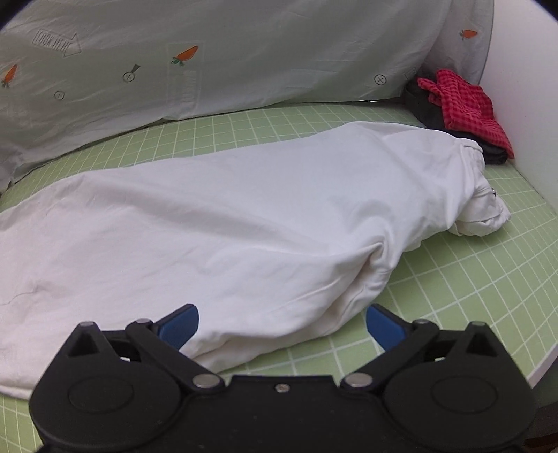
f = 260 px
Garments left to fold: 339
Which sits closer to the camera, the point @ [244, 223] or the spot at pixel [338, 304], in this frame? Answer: It looks like the spot at pixel [338, 304] is nearer.
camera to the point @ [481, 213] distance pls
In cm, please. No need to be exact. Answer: Its depth is about 26 centimeters.
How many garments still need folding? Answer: There are 339 garments left to fold.
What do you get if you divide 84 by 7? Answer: 12
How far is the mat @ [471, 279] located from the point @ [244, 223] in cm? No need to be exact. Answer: They're about 28 centimeters apart.
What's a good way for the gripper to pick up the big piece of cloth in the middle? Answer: Pinch a raised fold and lift gently.
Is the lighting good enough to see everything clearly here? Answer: Yes, it's bright and even.
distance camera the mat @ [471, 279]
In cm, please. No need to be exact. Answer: I'd say 25 centimeters.
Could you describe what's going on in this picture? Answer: A large white piece of fabric lies loosely spread and folded on a green grid-patterned surface. Pale grey fabric with small printed motifs runs along the back, and a red and black item sits in the far right corner. Two dark gripper fingers with blue parts reach in from the bottom.
